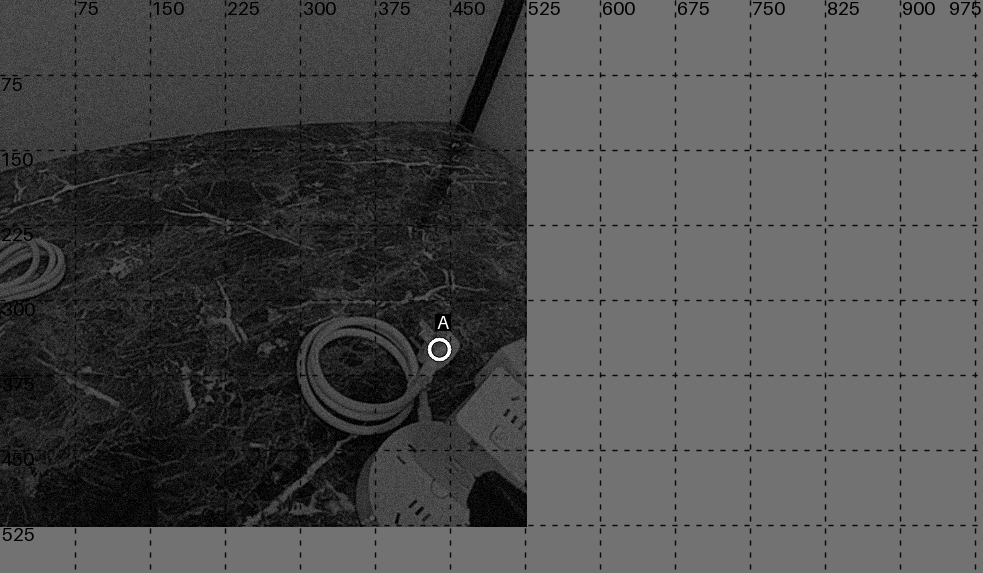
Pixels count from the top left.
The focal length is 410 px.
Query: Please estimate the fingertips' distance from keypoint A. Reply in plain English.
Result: The gap from the gripper tips to keypoint A is around 23.9 cm.
